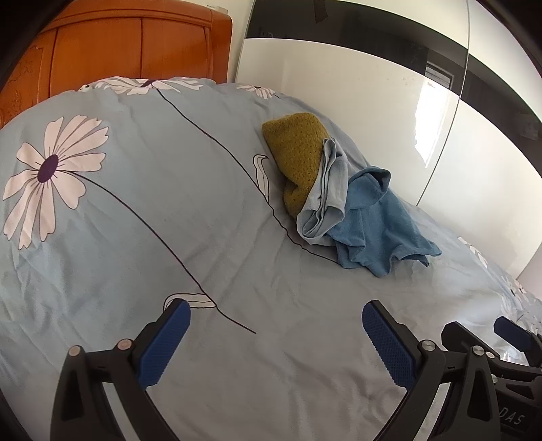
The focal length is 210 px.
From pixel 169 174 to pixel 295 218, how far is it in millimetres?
216

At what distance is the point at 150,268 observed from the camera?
8.08 inches

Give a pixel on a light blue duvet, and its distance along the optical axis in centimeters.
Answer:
(135, 220), 19.7 centimeters

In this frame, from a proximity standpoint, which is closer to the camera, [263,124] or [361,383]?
[361,383]

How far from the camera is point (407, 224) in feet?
1.221

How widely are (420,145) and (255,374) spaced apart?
995 millimetres

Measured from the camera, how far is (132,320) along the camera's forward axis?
0.601ft

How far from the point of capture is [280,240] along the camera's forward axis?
0.352 m

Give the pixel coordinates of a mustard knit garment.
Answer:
[294,153]

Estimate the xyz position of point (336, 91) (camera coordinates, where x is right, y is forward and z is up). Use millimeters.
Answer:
(281, 735, 640)

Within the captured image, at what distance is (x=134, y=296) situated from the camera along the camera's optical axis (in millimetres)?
189

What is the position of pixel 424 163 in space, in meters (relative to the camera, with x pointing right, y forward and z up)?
(0.684, 0.718, 0.323)

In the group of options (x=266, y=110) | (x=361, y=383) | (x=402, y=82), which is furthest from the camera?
(x=402, y=82)

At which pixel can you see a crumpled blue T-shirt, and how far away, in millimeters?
[375, 220], 404 millimeters

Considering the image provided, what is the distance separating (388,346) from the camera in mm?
77

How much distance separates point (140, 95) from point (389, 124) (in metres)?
0.903

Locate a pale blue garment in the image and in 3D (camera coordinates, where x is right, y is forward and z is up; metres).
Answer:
(327,193), at (0.085, 0.314, 0.065)

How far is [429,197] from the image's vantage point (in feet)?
2.569

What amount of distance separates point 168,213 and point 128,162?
3.29 inches

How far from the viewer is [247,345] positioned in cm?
22.8

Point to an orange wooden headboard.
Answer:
(119, 44)

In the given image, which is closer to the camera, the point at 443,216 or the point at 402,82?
the point at 402,82

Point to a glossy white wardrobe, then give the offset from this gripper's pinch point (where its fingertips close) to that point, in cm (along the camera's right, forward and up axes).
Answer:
(355, 101), offset (36.1, 59.6, 61.8)
